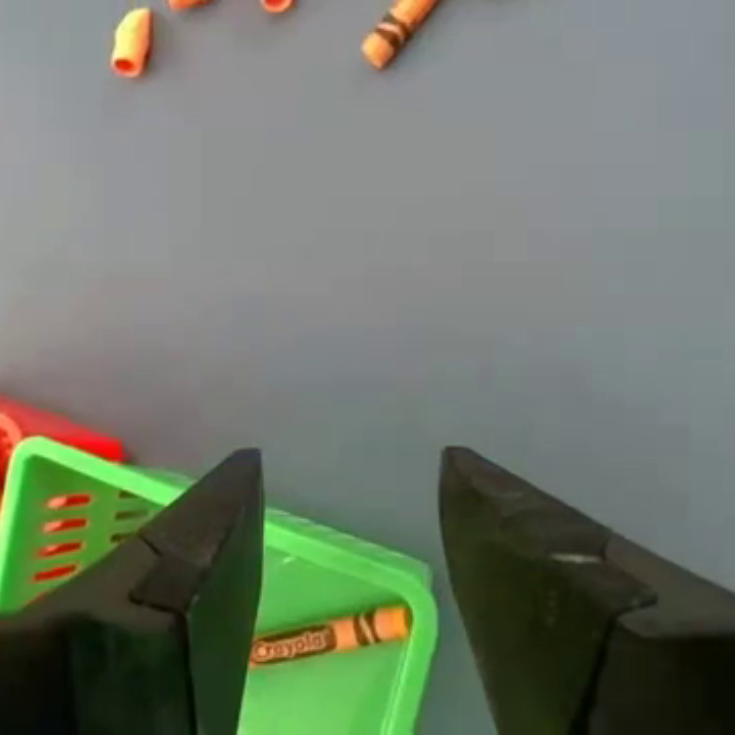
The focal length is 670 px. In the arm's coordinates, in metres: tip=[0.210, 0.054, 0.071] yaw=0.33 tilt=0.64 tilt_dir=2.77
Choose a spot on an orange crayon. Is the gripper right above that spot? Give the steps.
Orange crayon: at (376, 625)
Going straight down, the gripper lands at: (478, 446)
Offset right in the image ≈ -0.028 m
Offset up in the image ≈ -0.050 m
Image right, in the arm's axes = (cos(yaw), sin(yaw)) = (cos(0.33), sin(0.33)) = (0.946, 0.324)
Image up, in the arm's axes = (-sin(yaw), cos(yaw)) = (-0.324, 0.946)
Move = offset right * image right + offset up * image up = -0.028 * (0.946, 0.324) + (-0.050) * (-0.324, 0.946) = (-0.010, -0.056) m
New position = tip + move = (0.210, 0.054) + (-0.010, -0.056) = (0.200, -0.002) m
Length of the move = sqrt((-0.010)^2 + (-0.056)^2) = 0.057 m
Lined up (within 0.02 m)? 0.057 >= 0.02, so no
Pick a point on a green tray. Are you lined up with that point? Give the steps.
Green tray: at (350, 693)
Going straight down, the gripper lands at: (478, 446)
Offset right in the image ≈ -0.036 m
Offset up in the image ≈ -0.071 m
Image right, in the arm's axes = (cos(yaw), sin(yaw)) = (cos(0.33), sin(0.33)) = (0.946, 0.324)
Image up, in the arm's axes = (-sin(yaw), cos(yaw)) = (-0.324, 0.946)
Move = offset right * image right + offset up * image up = -0.036 * (0.946, 0.324) + (-0.071) * (-0.324, 0.946) = (-0.011, -0.079) m
New position = tip + move = (0.210, 0.054) + (-0.011, -0.079) = (0.199, -0.025) m
Length of the move = sqrt((-0.011)^2 + (-0.079)^2) = 0.080 m
Lined up (within 0.02 m)? 0.080 >= 0.02, so no
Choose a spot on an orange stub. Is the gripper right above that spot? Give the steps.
Orange stub: at (386, 39)
Going straight down, the gripper lands at: (478, 446)
Offset right in the image ≈ -0.022 m
Offset up in the image ≈ 0.112 m
Image right, in the arm's axes = (cos(yaw), sin(yaw)) = (cos(0.33), sin(0.33)) = (0.946, 0.324)
Image up, in the arm's axes = (-sin(yaw), cos(yaw)) = (-0.324, 0.946)
Move = offset right * image right + offset up * image up = -0.022 * (0.946, 0.324) + 0.112 * (-0.324, 0.946) = (-0.057, 0.099) m
New position = tip + move = (0.210, 0.054) + (-0.057, 0.099) = (0.153, 0.153) m
Length of the move = sqrt((-0.057)^2 + 0.099^2) = 0.114 m
Lined up (within 0.02 m)? 0.114 >= 0.02, so no
